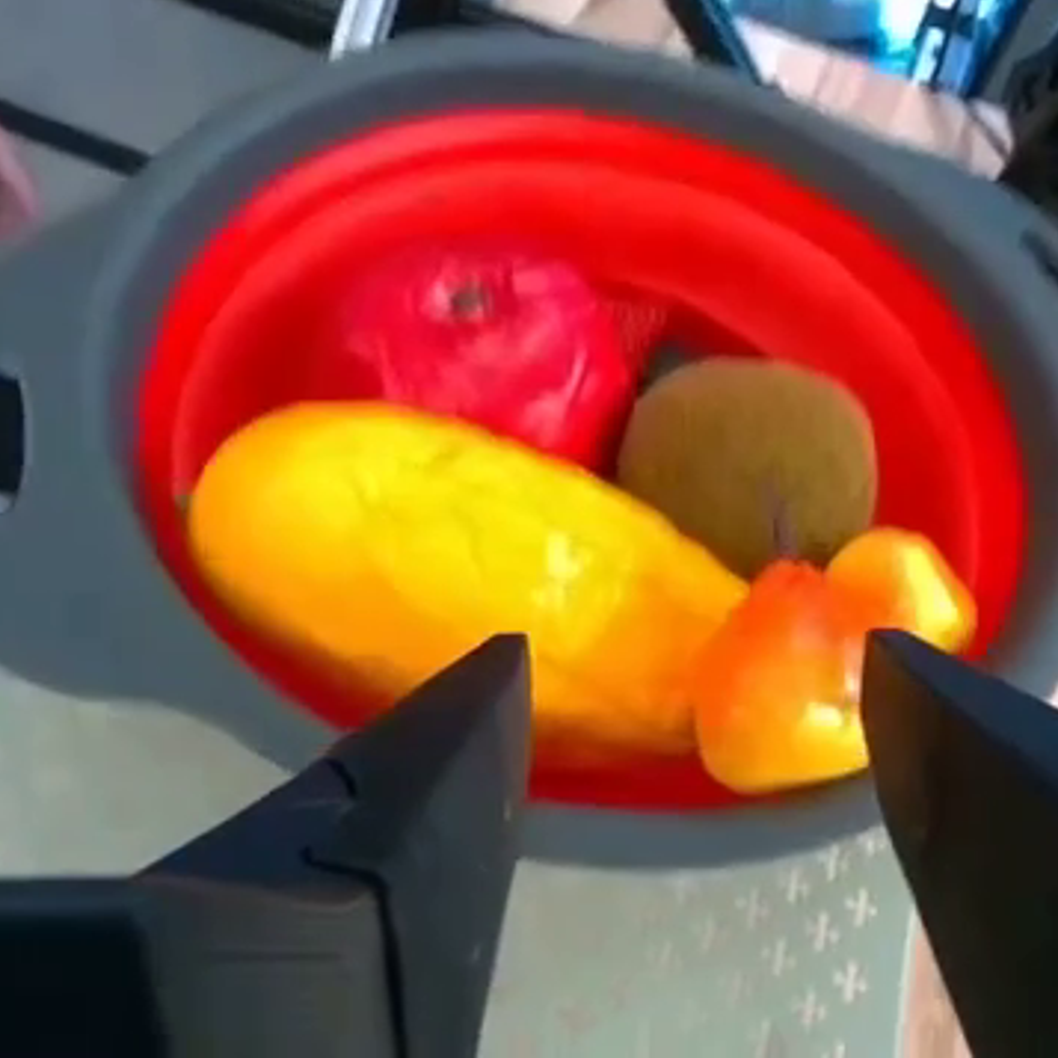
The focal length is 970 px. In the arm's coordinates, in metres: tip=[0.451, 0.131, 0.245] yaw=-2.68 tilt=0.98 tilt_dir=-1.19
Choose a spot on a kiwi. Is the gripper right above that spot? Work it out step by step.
Kiwi: at (751, 454)
Where the gripper would land: (663, 805)
Gap right in the image ≈ 0.020 m
Gap up in the image ≈ 0.073 m
Image right, in the arm's axes = (cos(yaw), sin(yaw)) = (cos(-2.68), sin(-2.68)) = (-0.895, -0.445)
Image up, in the arm's axes = (-sin(yaw), cos(yaw)) = (0.445, -0.895)
Move = gap right * image right + gap up * image up = 0.020 * (-0.895, -0.445) + 0.073 * (0.445, -0.895) = (0.015, -0.074) m
Target = tip + move = (0.451, 0.131) + (0.015, -0.074) = (0.466, 0.057) m
Length of the move = sqrt(0.015^2 + (-0.074)^2) = 0.076 m
Lined up (within 0.02 m)? 0.076 >= 0.02, so no
